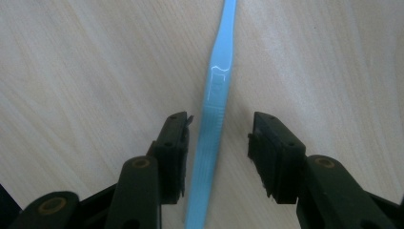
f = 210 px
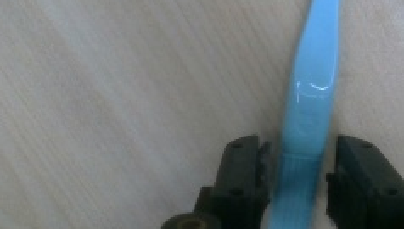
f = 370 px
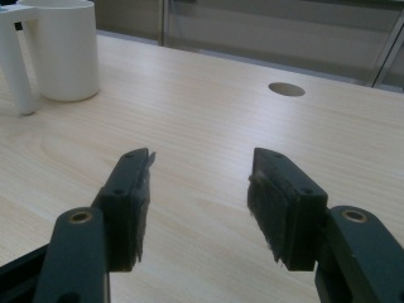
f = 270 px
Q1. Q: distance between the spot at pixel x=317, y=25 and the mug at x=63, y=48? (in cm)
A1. 131.5

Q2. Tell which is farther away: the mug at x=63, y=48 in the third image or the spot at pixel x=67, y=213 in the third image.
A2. mug at x=63, y=48 in the third image

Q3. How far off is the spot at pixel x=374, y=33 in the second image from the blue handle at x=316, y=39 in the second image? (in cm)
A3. 1.6

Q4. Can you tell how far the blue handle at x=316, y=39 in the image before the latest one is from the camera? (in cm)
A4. 9.6

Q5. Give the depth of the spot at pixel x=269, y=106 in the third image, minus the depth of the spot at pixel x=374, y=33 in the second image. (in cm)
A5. 24.2

